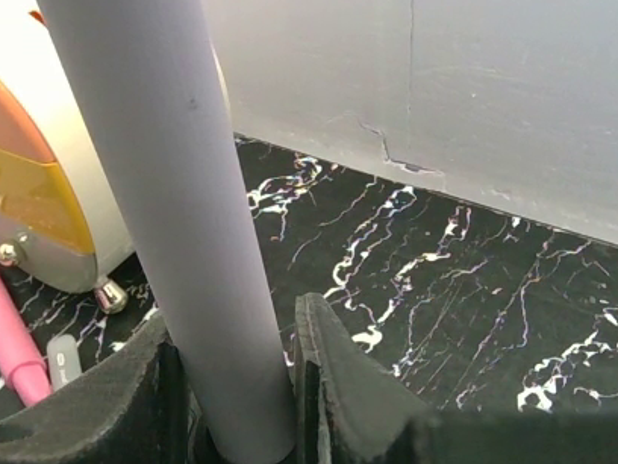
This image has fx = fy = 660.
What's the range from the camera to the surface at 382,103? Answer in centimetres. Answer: 63.1 centimetres.
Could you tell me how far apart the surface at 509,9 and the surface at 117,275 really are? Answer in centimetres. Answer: 39.7 centimetres.
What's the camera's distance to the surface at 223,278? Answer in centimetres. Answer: 9.9 centimetres.
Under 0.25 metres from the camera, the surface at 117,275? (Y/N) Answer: N.
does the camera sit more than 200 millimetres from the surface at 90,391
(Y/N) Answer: N.
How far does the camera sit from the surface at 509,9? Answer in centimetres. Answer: 51.0 centimetres.
